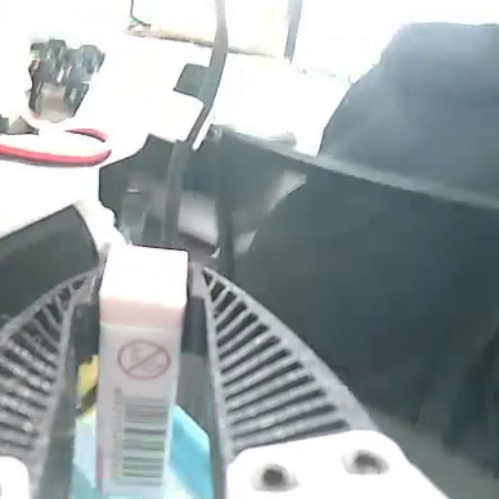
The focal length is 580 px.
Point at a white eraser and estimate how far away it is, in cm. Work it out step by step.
Position in the image: (142, 292)
Opposite edges: (101, 368), (176, 376)
Size in pixels = sqrt((176 - 101)**2 + (376 - 368)**2) = 75 px
Physical size ~ 1.6 cm
Depth = focal length * physical size / size in pixels = 580 * 1.6 / 75 = 12.4 cm
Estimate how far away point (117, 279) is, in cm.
11.9
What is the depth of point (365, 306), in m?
0.677
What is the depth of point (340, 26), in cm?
223.1
